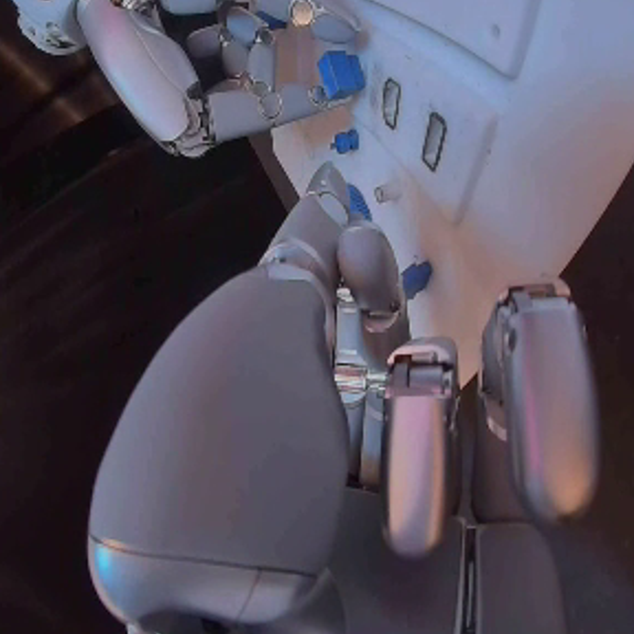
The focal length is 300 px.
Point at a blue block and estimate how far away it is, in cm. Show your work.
Position in the image: (340, 73)
Opposite edges: (334, 52), (348, 96)
Size in pixels = √((348 − 334)² + (96 − 52)²) = 46 px
Real size ≈ 2.5 cm
Depth = focal length × real size / size in pixels = 300 × 2.5 / 46 = 16.3 cm
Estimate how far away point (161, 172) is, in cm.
96.6
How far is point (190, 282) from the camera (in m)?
0.740
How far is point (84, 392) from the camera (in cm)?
62.6
